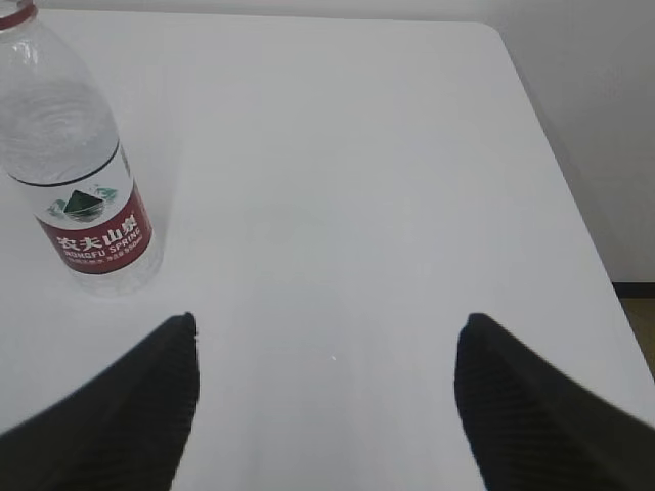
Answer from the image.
**What's the spatial distance between the surface at (210, 80) and the surface at (631, 385)? Reply in plain English.**
A straight line from the surface at (210, 80) to the surface at (631, 385) would be 17.8 in long.

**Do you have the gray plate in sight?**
No.

**Can the camera see the bottle right now?**
Yes.

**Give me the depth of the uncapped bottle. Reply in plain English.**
I can't see the uncapped bottle here.

**Quick one: depth of the surface at (587, 193)? Reply in plain English.**
The surface at (587, 193) has a depth from the camera of 35.4 in.

